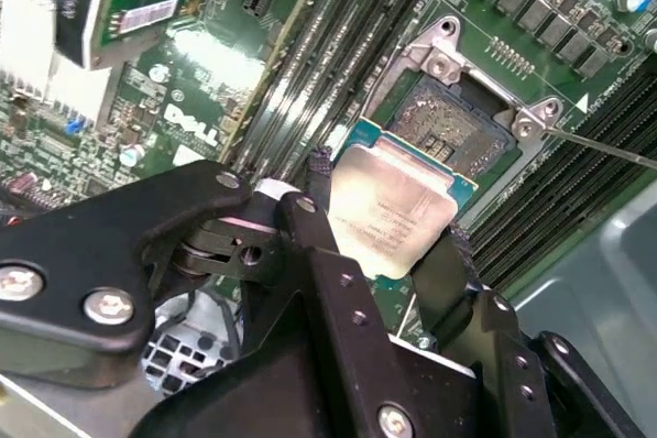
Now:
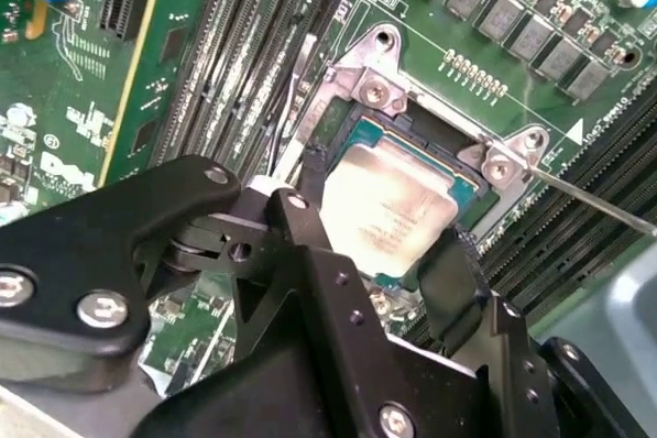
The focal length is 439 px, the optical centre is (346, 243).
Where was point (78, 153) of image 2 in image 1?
[197, 106]
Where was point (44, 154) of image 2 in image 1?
[169, 106]
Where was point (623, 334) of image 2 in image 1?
[611, 261]
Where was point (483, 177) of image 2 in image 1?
[512, 135]
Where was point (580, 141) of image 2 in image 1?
[585, 110]
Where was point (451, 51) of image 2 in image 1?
[496, 38]
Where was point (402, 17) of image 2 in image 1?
[462, 11]
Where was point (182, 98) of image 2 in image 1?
[289, 65]
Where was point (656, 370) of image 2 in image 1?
[635, 282]
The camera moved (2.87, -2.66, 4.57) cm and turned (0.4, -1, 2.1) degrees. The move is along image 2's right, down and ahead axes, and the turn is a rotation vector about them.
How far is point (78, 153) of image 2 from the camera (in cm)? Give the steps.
Match in image 1: (197, 106)
Lens distortion: small
With the camera's turn undone = (197, 106) rotated by (-0.4, 1, -2.1) degrees = (201, 116)
Parallax in x = 201 - 78 = 123 px
Pixels from centre = 201 - 346 = -145 px
Depth = (focal length * move right - pixels from centre * move ahead) / parallax = (439 * 2.87 - (-145) * 4.57) / 123 = (1259.93 - (-662.65)) / 123 = 1922.58 / 123 = 15.6 cm
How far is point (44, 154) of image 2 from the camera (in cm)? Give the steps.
Match in image 1: (169, 106)
Lens distortion: small
With the camera's turn undone = (169, 106) rotated by (-0.4, 1, -2.1) degrees = (173, 117)
Parallax in x = 173 - 44 = 129 px
Pixels from centre = 173 - 346 = -173 px
Depth = (focal length * move right - pixels from centre * move ahead) / parallax = (439 * 2.87 - (-173) * 4.57) / 129 = (1259.93 - (-790.61)) / 129 = 2050.54 / 129 = 15.9 cm
